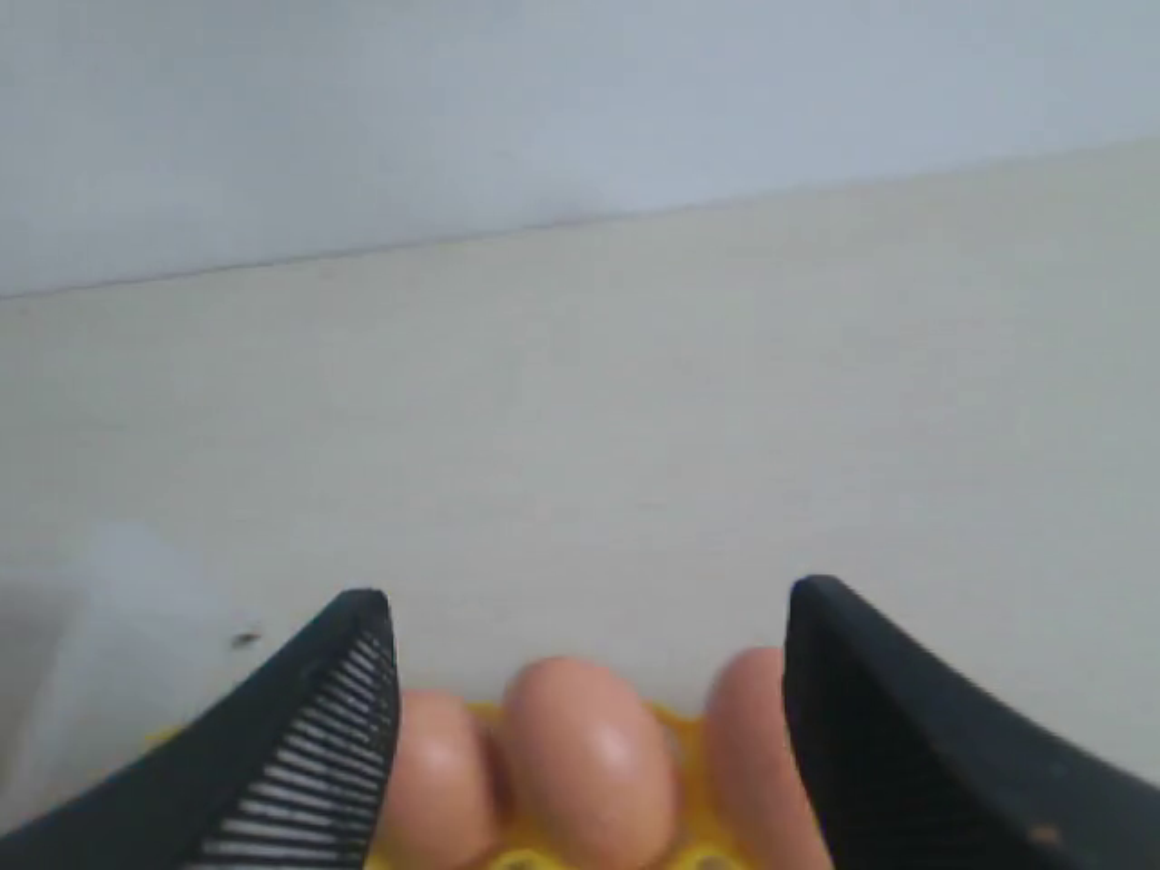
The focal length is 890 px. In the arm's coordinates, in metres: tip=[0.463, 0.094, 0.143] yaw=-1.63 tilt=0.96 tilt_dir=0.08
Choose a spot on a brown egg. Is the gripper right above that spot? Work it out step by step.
Brown egg: at (586, 747)
Going straight down, the gripper lands at: (666, 807)
Gap right in the image ≈ -0.018 m
Gap up in the image ≈ 0.011 m
Image right, in the arm's axes = (cos(yaw), sin(yaw)) = (cos(-1.63), sin(-1.63)) = (-0.059, -0.998)
Image up, in the arm's axes = (-sin(yaw), cos(yaw)) = (0.998, -0.059)
Move = gap right · image right + gap up · image up = -0.018 · (-0.059, -0.998) + 0.011 · (0.998, -0.059) = (0.012, 0.017) m
New position = tip + move = (0.463, 0.094) + (0.012, 0.017) = (0.475, 0.111) m
Length of the move = √(0.012² + 0.017²) = 0.021 m
Lined up (within 0.02 m)? 0.021 ≥ 0.02, so no
